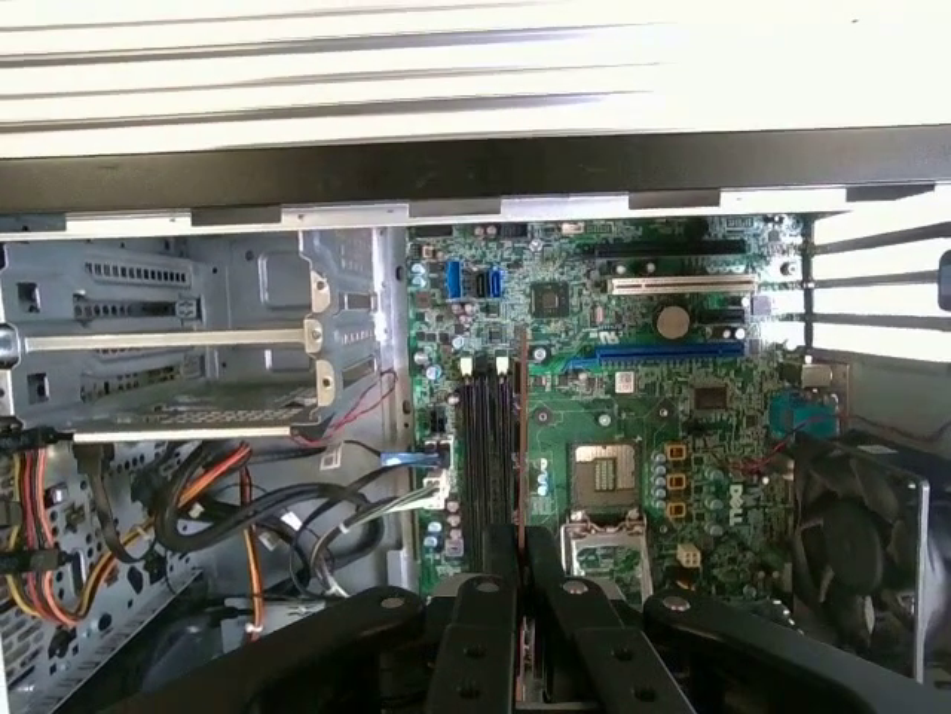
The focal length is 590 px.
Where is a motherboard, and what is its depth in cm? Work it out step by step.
Pixel: (648, 353)
Opposite edges: (416, 415), (768, 409)
Apparent size = √((768 - 416)² + (415 - 409)²) = 352 px
Actual size ≈ 22.1 cm
Depth = focal length × actual size / apparent size = 590 × 22.1 / 352 = 37.0 cm
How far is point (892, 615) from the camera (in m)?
0.24
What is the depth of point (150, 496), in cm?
31.8
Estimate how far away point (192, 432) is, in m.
0.23
